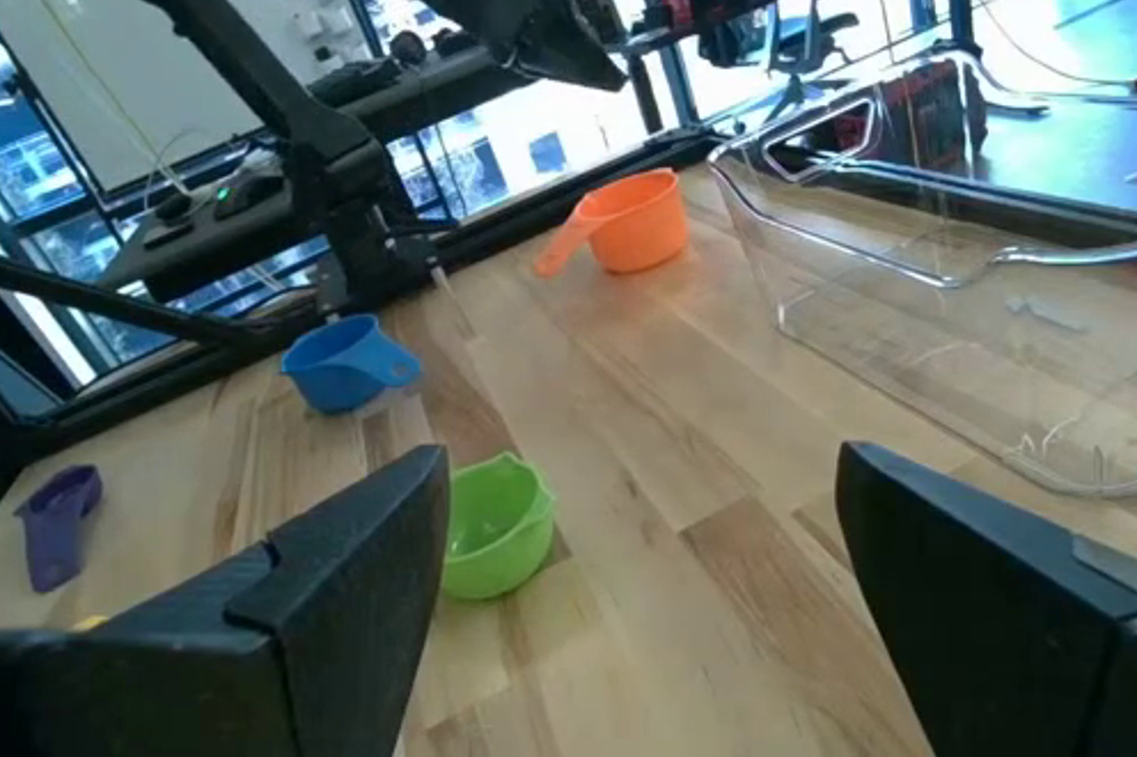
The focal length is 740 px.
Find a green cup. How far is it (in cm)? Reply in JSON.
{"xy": [503, 503], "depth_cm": 36.0}
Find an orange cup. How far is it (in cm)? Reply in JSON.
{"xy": [629, 216], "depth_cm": 56.1}
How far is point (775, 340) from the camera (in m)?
0.436
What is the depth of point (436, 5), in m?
0.521
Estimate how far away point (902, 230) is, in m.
0.501
